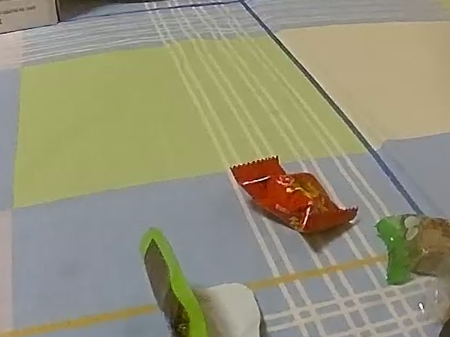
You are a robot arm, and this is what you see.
Prompt: After rotating the photo 90 degrees counterclockwise, is the red candy located at <293, 199> higher or lower than the green-wrapped candy located at <420, 243>?
Response: lower

Prompt: If you sort the red candy located at <293, 199> and the green-wrapped candy located at <420, 243> by negative x ascending, which is at index 0, the red candy located at <293, 199> or the green-wrapped candy located at <420, 243>?
Response: the green-wrapped candy

